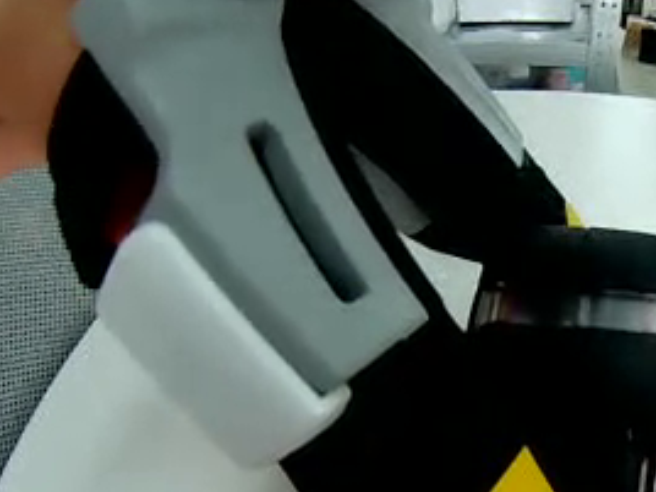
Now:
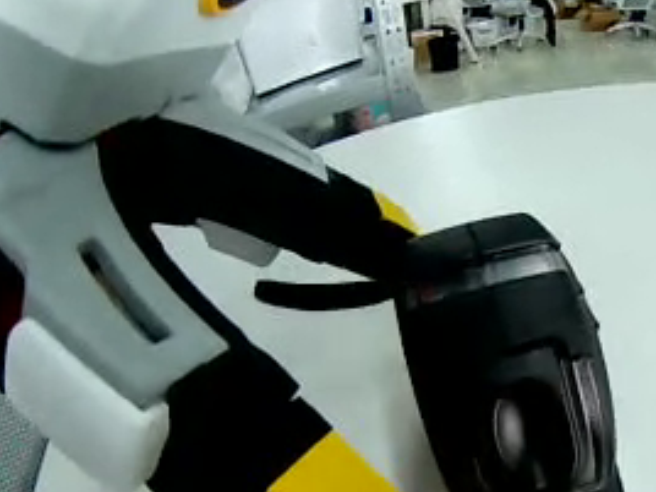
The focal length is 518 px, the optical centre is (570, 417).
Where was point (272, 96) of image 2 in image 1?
[474, 29]
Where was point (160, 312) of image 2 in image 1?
moved
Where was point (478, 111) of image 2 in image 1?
out of view
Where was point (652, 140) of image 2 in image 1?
out of view
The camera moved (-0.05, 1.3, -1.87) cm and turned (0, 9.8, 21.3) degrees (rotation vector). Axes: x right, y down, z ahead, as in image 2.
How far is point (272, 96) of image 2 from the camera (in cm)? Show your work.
Match in image 1: (474, 29)
Lens distortion: too large to triangulate
Estimated depth ≈ 77.5 cm
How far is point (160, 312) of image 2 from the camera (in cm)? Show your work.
Match in image 1: it moved, so can't triangulate
Estimated depth ≈ 6.5 cm
